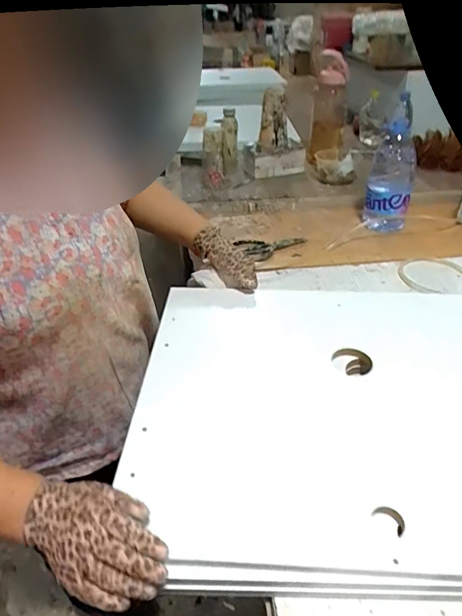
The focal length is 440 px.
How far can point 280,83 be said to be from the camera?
1104 millimetres

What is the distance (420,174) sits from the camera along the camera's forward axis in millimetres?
1400

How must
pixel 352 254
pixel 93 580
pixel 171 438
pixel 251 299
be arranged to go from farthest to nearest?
pixel 352 254, pixel 251 299, pixel 171 438, pixel 93 580

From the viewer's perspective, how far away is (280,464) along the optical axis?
586 millimetres

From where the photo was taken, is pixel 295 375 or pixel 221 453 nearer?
pixel 221 453

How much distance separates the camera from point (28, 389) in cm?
57.8

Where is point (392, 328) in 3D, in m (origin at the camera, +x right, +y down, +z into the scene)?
(0.253, 0.032, 0.689)

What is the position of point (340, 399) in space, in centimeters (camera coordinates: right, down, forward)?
(15.9, 13.3, 64.0)

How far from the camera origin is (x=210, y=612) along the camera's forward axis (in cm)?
119.0

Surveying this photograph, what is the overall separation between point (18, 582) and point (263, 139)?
1422mm

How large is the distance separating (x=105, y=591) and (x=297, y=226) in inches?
36.29

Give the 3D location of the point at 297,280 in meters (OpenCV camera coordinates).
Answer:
(0.139, -0.059, 0.927)

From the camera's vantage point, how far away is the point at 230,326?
2.350 feet

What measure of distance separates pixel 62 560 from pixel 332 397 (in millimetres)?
398

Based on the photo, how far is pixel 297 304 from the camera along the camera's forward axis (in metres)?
0.775

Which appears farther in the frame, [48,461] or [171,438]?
[48,461]

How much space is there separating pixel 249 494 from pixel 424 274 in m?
0.627

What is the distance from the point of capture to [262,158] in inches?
49.60

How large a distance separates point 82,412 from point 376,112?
5.189ft

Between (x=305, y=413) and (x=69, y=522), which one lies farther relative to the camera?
(x=305, y=413)

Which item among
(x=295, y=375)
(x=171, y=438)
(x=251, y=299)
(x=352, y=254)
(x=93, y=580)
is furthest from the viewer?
(x=352, y=254)

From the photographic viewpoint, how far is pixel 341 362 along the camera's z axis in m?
0.672

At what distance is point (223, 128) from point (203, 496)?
2.521 feet
